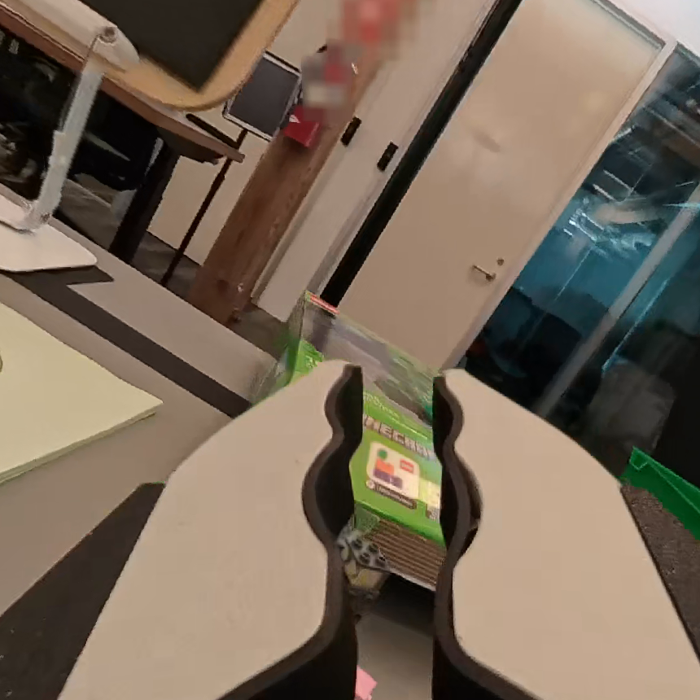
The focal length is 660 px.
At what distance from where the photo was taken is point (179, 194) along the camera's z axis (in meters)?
4.09

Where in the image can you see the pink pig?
[363,689]

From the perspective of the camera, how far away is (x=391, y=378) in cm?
45.8

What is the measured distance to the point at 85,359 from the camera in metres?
0.41

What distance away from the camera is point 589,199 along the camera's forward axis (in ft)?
12.39
